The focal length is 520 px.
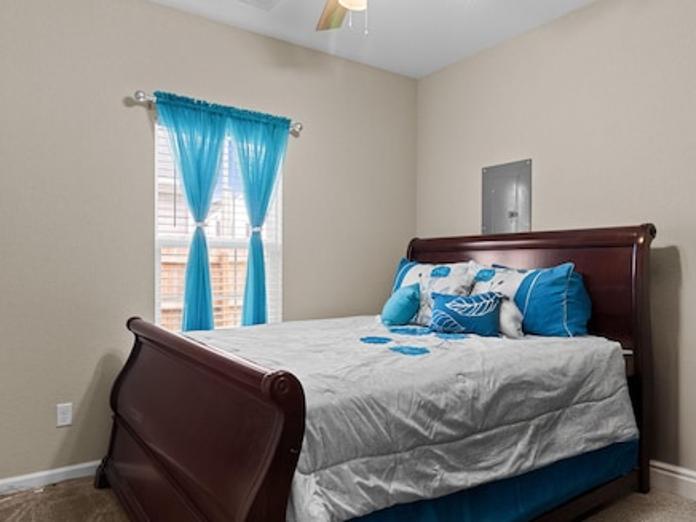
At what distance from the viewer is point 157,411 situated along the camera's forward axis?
6.71 ft

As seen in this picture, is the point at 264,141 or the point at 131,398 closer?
the point at 131,398

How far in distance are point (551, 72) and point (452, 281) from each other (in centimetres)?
153

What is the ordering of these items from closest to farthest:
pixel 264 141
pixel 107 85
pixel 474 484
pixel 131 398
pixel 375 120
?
1. pixel 474 484
2. pixel 131 398
3. pixel 107 85
4. pixel 264 141
5. pixel 375 120

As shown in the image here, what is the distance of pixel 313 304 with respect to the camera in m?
3.71

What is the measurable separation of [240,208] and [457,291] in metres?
1.48

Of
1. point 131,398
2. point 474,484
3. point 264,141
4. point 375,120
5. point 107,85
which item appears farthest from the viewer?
point 375,120

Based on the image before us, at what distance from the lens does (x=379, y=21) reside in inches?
133

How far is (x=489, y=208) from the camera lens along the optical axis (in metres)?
3.82

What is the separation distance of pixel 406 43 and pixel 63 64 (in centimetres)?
222

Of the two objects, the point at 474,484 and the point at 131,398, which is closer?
the point at 474,484

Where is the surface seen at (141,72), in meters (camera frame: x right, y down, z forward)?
(-1.21, -1.10, 2.96)

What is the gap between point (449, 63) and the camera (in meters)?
4.10

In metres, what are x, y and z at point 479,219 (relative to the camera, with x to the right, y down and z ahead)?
(0.94, -0.29, 3.88)

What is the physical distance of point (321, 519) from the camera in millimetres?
1325

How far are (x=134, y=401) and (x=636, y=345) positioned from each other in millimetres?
2497

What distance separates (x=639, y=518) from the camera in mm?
2464

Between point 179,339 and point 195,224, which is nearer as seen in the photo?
point 179,339

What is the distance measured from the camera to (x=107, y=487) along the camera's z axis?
8.23 ft

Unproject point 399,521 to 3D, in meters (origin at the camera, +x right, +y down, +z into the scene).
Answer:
(0.16, 0.83, 1.62)

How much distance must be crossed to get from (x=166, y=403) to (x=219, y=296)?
136cm

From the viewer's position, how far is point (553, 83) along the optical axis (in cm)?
347

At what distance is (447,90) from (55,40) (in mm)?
2755
